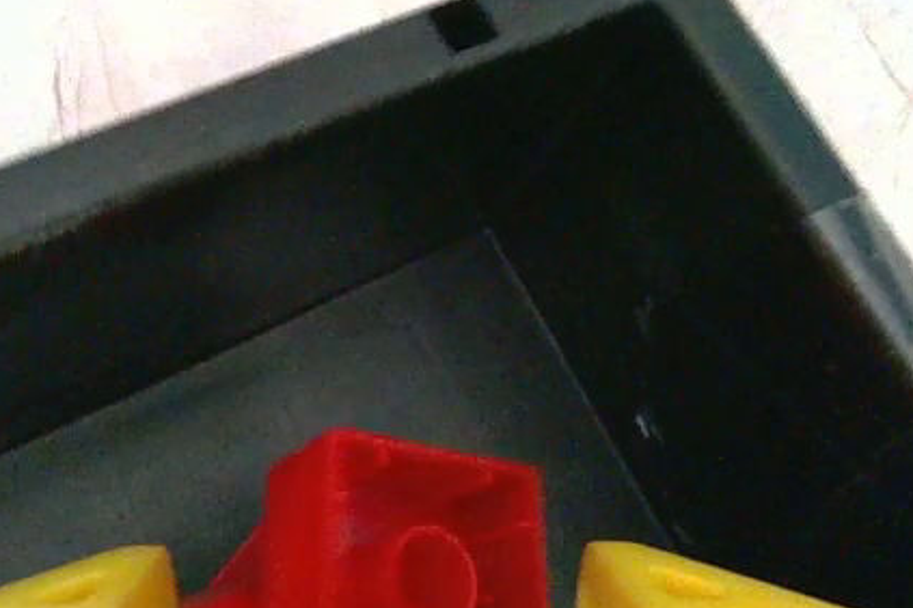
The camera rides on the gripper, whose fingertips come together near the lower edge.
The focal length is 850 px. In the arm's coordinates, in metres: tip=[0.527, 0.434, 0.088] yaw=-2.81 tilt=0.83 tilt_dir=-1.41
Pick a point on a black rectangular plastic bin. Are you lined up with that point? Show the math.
Black rectangular plastic bin: pixel (538, 223)
Spot straight below the gripper: (313, 590)
Offset right in the image ≈ 0.038 m
Offset up in the image ≈ 0.063 m
Image right, in the arm's axes = (cos(yaw), sin(yaw)) = (cos(-2.81), sin(-2.81)) = (-0.946, -0.326)
Image up, in the arm's axes = (-sin(yaw), cos(yaw)) = (0.326, -0.946)
Move = offset right * image right + offset up * image up = 0.038 * (-0.946, -0.326) + 0.063 * (0.326, -0.946) = (-0.015, -0.072) m
New position = tip + move = (0.527, 0.434) + (-0.015, -0.072) = (0.512, 0.362) m
Distance to move = sqrt((-0.015)^2 + (-0.072)^2) = 0.074 m
Lined up (within 0.02 m)? 0.074 >= 0.02, so no
